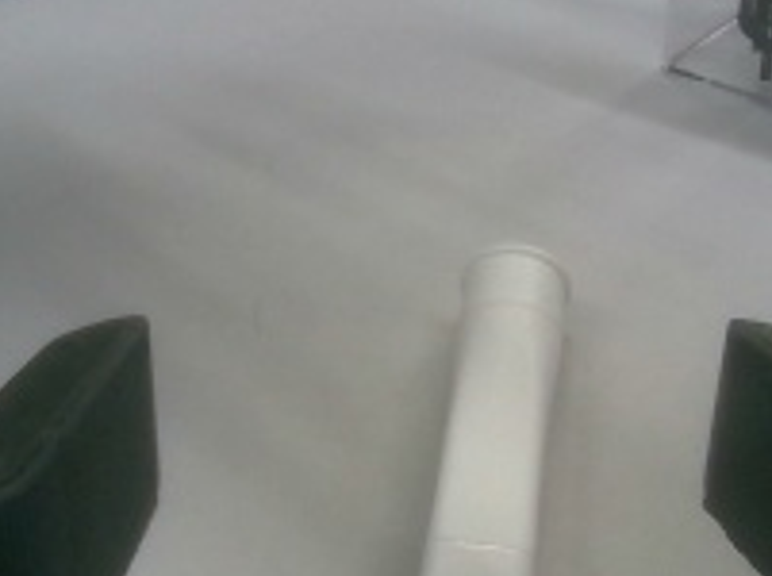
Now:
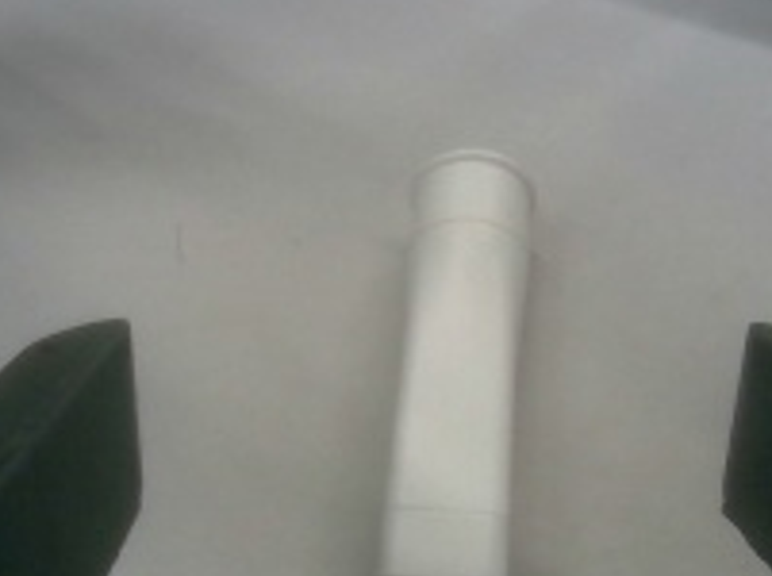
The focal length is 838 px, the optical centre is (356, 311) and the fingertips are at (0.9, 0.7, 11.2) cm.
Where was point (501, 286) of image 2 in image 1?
[536, 360]
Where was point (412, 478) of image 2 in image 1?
[452, 512]
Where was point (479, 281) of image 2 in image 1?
[518, 355]
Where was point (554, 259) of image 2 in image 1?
[586, 342]
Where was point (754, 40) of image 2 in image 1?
out of view
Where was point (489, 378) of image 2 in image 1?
[522, 434]
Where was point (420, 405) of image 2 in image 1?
[461, 454]
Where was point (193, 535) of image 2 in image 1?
[254, 564]
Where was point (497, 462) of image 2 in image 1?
[526, 504]
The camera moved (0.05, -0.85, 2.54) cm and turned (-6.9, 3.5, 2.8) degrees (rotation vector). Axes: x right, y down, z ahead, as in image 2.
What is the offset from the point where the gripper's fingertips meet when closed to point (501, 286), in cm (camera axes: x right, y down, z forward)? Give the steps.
In image 1: (536, 360)
Lens distortion: small
With the camera's turn undone = (536, 360) rotated by (6.9, -3.5, -2.8) degrees = (483, 251)
Disparity in y = 251 - 286 = -35 px
Pixels from centre = 251 - 311 = -60 px
Depth = (focal length * move down - pixels from centre * move ahead) / disparity = (838 * (-0.85) - (-60) * 2.54) / (-35) = (-712.3 - (-152.4)) / (-35) = -559.9 / (-35) = 16.0 cm
Right of the camera = (x - centre x) * depth / focal length = (501 - 356) * 16.0 / 838 = 2.8 cm
Down from the camera = (y - centre y) * depth / focal length = (286 - 311) * 16.0 / 838 = -0.5 cm
From the fingertips = (right, down, depth) - fingertips = (2.8, -0.5, 16.0) - (0.9, 0.7, 11.2) = (1.9, -1.2, 4.8) cm
Between the fingers? no
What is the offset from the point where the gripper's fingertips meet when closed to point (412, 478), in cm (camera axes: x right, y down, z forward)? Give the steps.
In image 1: (452, 512)
Lens distortion: small
With the camera's turn undone = (452, 512) rotated by (6.9, -3.5, -2.8) degrees = (406, 403)
Disparity in y = 403 - 478 = -75 px
Pixels from centre = 403 - 311 = 92 px
Depth = (focal length * move down - pixels from centre * move ahead) / disparity = (838 * (-0.85) - 92 * 2.54) / (-75) = (-712.3 - 233.68) / (-75) = -945.98 / (-75) = 12.6 cm
Right of the camera = (x - centre x) * depth / focal length = (412 - 356) * 12.6 / 838 = 0.8 cm
Down from the camera = (y - centre y) * depth / focal length = (478 - 311) * 12.6 / 838 = 2.5 cm
From the fingertips = (right, down, depth) - fingertips = (0.8, 2.5, 12.6) - (0.9, 0.7, 11.2) = (-0.1, 1.8, 1.4) cm
Between the fingers? no
